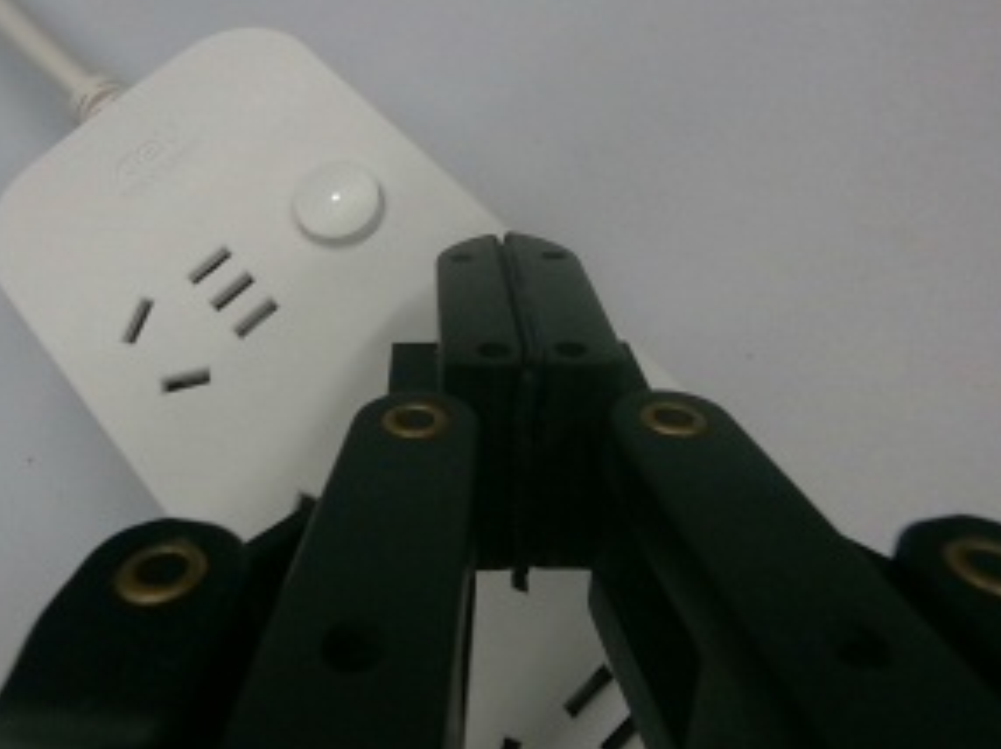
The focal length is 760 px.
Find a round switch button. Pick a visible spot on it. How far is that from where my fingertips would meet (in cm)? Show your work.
Where the fingertips would meet: at (516, 349), depth ~ 11.2 cm
Round switch button: at (337, 197), depth ~ 12.4 cm
Forward = object depth - fingertip depth = 12.4 - 11.2 = 1.2 cm
Right of the fingertips ~ -2.8 cm
Down from the fingertips ~ -2.5 cm
Straight-line distance = sqrt(forward**2 + right**2 + down**2) = sqrt(1.2**2 + (-2.8)**2 + (-2.5)**2) = 3.9 cm
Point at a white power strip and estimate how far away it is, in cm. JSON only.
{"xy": [222, 232], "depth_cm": 12.6}
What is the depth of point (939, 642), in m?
0.052
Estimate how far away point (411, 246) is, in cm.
12.2
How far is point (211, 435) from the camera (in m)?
0.114
